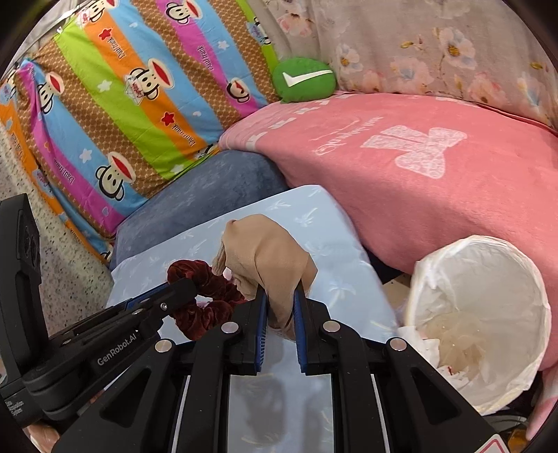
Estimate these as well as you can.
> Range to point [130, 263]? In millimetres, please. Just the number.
561
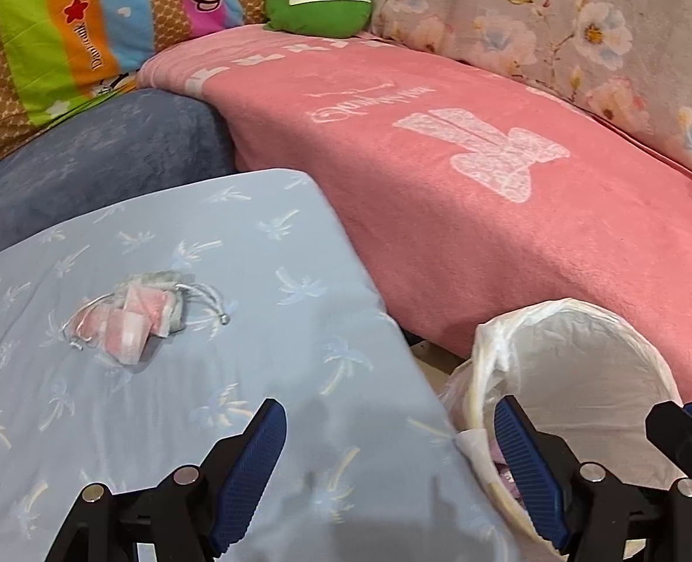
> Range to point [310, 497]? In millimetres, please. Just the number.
196
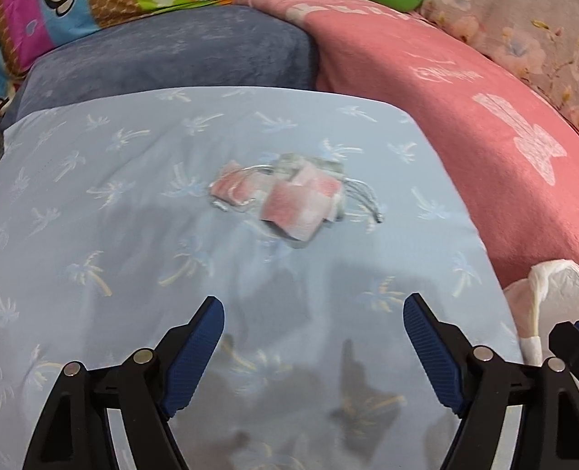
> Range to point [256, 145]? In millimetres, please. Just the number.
289
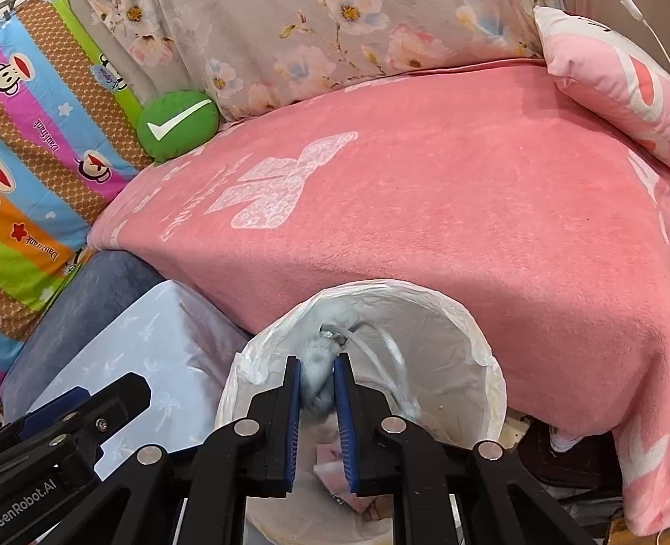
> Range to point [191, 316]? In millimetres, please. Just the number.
443
